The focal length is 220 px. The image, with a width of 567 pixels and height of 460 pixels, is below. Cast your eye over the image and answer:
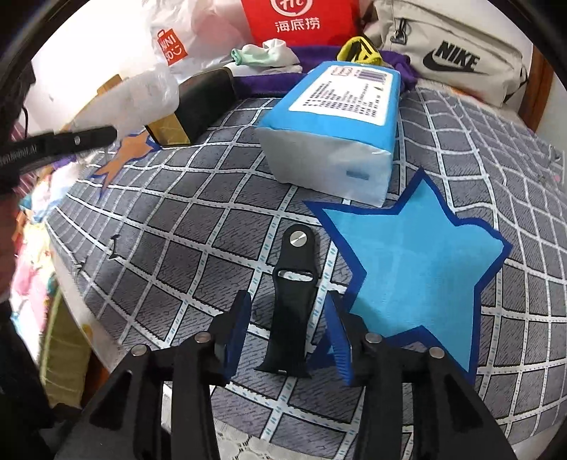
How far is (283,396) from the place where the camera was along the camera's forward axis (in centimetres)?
9.7

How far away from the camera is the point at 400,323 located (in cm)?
10.5

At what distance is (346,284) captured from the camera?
12.4 centimetres

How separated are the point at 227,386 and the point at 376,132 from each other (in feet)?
0.564

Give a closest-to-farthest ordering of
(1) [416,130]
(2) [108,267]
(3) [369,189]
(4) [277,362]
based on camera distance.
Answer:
1. (4) [277,362]
2. (3) [369,189]
3. (2) [108,267]
4. (1) [416,130]

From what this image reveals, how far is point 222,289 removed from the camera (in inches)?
5.40

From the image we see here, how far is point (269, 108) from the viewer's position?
24.0 cm

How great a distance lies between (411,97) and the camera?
22.3cm

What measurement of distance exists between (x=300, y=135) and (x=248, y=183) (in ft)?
0.231

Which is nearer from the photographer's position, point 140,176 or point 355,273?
point 355,273

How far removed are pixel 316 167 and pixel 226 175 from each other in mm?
90

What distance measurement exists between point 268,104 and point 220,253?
0.216 metres

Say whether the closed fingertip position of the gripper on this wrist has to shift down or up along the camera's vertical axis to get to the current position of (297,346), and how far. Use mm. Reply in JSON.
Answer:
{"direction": "down", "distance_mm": 23}

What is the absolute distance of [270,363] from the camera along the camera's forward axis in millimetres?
109

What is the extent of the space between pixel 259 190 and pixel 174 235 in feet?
0.265

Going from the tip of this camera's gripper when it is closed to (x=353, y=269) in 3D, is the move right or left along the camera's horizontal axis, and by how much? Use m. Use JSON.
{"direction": "right", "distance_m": 0.038}

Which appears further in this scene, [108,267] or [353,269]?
[108,267]

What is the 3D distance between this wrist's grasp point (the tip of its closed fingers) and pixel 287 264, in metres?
0.022

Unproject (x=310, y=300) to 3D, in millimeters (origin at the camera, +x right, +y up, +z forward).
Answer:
(13, -35, 124)

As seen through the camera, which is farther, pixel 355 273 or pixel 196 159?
pixel 196 159

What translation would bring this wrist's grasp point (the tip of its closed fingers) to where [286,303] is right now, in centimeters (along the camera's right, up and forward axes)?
(-0.2, -0.1, -0.4)

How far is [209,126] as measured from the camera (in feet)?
0.806

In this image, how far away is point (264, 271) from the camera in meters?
0.138

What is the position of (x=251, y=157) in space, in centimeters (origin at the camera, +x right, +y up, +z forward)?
(-3.5, 8.0, 19.5)

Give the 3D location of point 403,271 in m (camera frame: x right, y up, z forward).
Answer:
(0.070, -0.019, 0.120)

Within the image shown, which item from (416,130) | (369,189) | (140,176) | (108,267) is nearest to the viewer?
(369,189)
